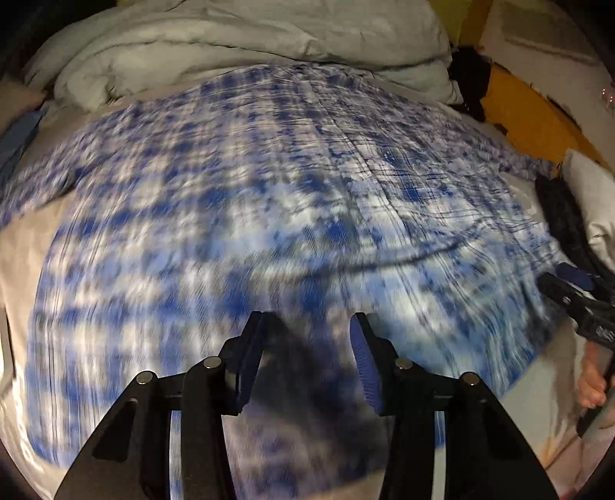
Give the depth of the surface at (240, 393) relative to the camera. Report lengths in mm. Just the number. 63
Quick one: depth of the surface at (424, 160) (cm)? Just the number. 23.3
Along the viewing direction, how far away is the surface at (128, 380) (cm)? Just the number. 9.2
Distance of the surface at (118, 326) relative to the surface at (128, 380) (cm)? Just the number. 3.4
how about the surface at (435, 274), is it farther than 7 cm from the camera yes
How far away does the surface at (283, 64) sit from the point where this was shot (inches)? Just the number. 17.0
